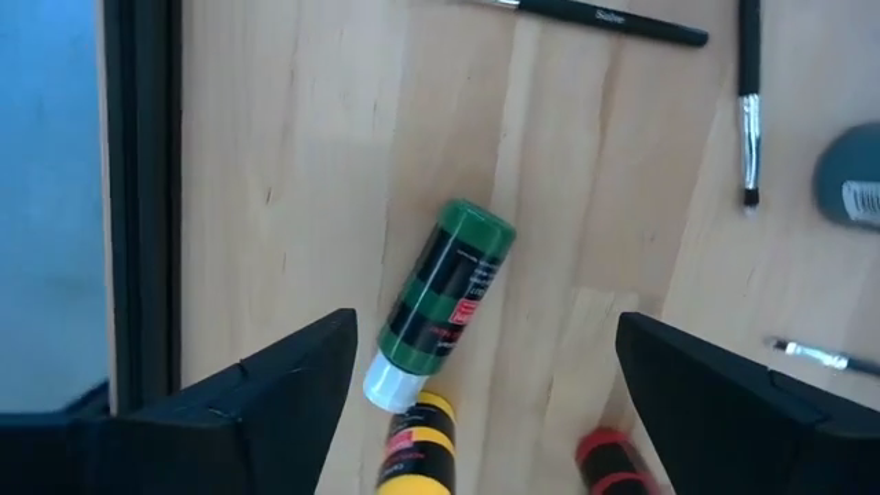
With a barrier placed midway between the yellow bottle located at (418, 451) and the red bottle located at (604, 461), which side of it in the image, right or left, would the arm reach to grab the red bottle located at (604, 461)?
right

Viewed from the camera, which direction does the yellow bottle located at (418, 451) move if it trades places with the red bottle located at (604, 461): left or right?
right

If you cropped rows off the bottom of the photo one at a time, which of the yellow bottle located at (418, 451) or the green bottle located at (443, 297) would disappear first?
the yellow bottle

